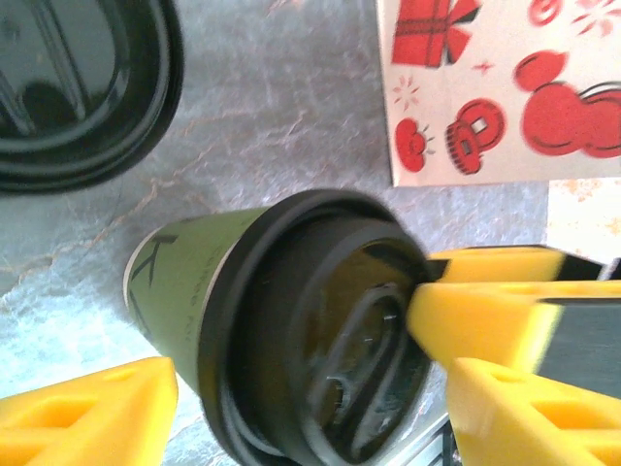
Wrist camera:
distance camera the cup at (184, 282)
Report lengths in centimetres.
11.8

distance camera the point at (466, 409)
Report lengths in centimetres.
8.3

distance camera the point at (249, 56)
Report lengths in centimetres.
21.5

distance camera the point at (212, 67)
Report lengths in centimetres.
19.9

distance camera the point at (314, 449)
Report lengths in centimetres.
8.7

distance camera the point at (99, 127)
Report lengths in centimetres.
12.3

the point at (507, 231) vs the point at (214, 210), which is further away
point at (507, 231)

